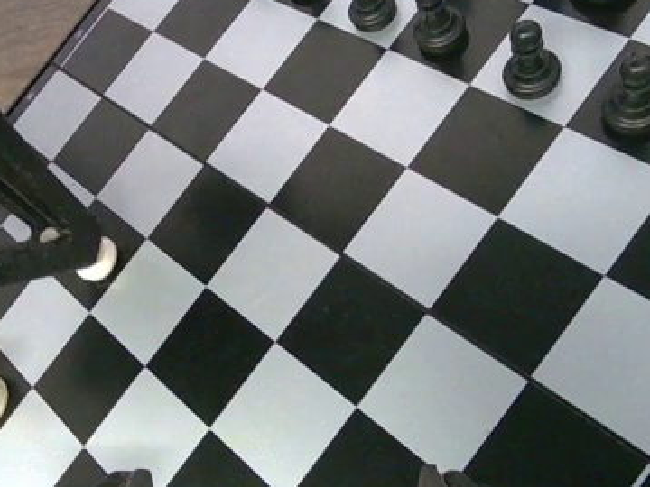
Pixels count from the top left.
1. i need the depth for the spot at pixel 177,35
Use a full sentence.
The spot at pixel 177,35 has a depth from the camera of 0.269 m.
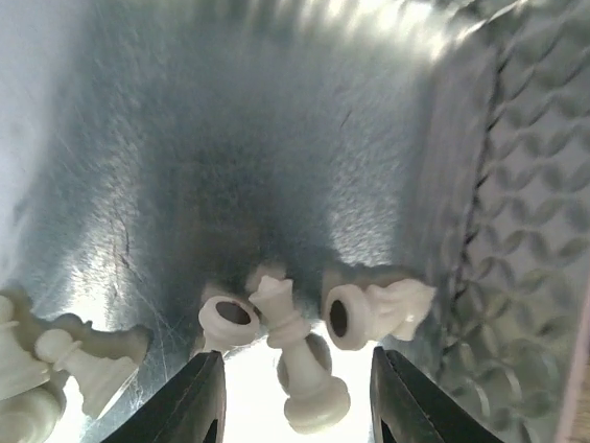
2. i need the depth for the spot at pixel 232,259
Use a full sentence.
The spot at pixel 232,259 has a depth from the camera of 0.115 m.
